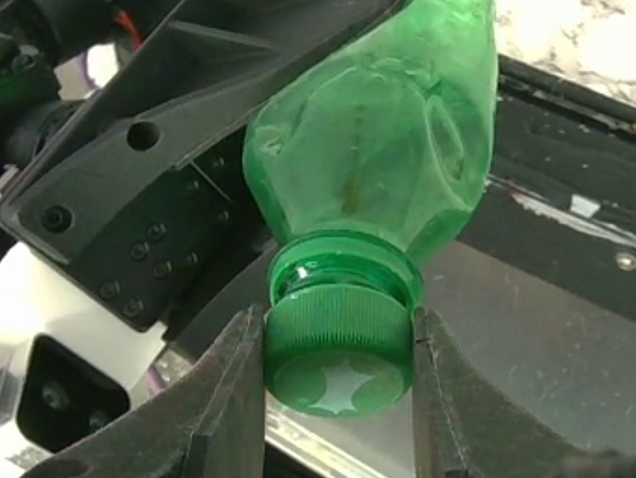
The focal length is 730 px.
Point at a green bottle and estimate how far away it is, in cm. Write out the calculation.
Pixel: (368, 154)
Opposite edges: (253, 124), (474, 208)
Size in pixels = √((474 - 253)² + (208 - 124)²) = 236 px
True size ≈ 5.9 cm
Distance = focal length × true size / size in pixels = 730 × 5.9 / 236 = 18.2 cm
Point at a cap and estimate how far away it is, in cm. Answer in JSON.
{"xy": [336, 337], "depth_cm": 13.1}
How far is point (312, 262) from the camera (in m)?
0.15
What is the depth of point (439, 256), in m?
0.53
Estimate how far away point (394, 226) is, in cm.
16.7
